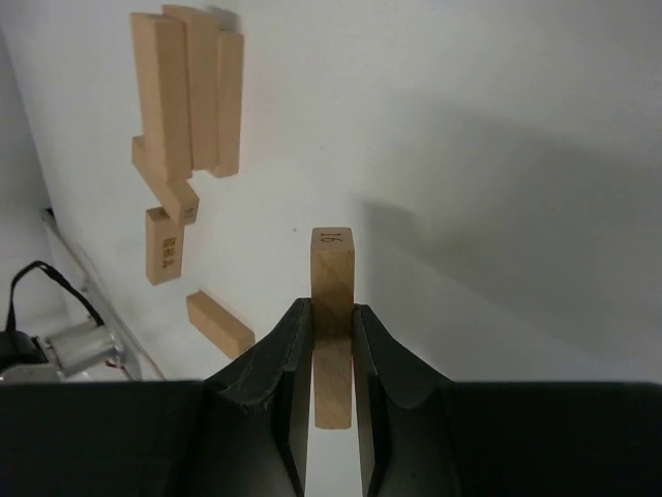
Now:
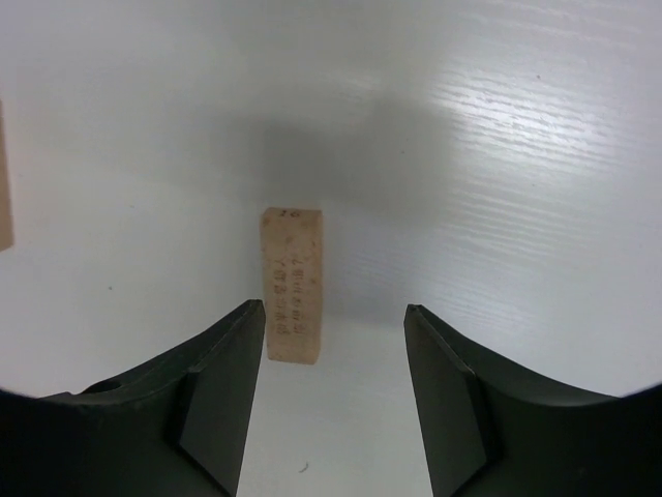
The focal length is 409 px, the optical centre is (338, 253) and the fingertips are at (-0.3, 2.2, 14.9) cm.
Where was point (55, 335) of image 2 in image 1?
[253, 259]
